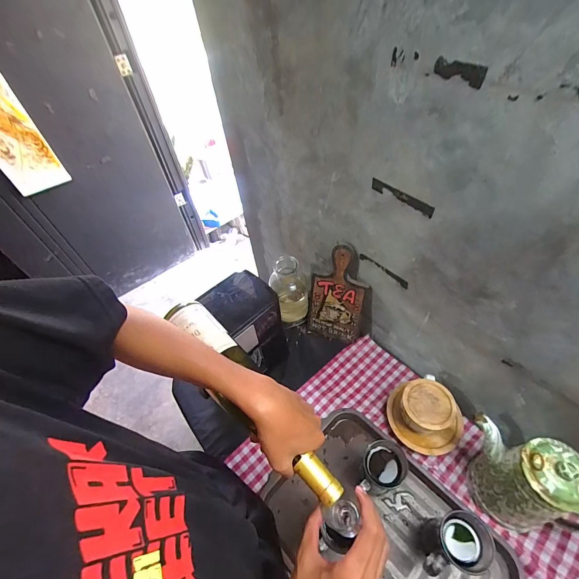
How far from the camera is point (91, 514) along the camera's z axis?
205 millimetres

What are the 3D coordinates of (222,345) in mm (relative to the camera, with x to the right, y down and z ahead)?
(-92, 77, 424)

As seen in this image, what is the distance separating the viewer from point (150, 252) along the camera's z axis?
1932mm

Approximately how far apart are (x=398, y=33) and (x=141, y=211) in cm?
163.0

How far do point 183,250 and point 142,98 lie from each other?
3.102 ft

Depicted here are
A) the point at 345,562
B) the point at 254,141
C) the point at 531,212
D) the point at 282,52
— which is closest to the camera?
the point at 345,562

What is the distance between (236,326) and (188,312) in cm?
17.2

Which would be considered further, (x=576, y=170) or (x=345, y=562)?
(x=576, y=170)

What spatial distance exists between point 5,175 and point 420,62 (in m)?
1.52

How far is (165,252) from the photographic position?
6.520 feet

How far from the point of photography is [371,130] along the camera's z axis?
0.51 meters

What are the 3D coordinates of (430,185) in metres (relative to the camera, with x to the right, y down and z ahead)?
(0.215, -0.157, 0.470)

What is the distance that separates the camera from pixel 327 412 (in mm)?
731

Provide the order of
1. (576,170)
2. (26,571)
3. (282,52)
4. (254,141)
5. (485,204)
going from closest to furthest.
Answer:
(26,571), (576,170), (485,204), (282,52), (254,141)

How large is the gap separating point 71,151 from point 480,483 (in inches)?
69.54

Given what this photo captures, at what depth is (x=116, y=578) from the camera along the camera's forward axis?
0.644 ft

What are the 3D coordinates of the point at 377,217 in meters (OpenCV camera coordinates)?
(0.170, -0.139, 0.596)

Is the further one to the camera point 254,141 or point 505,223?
point 254,141

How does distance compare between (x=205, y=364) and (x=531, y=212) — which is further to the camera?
(x=531, y=212)

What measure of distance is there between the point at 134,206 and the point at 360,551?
1.78m

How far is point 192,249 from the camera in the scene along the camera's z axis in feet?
6.85

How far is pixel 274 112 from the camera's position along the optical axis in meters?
0.68

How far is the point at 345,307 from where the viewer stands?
0.78 meters
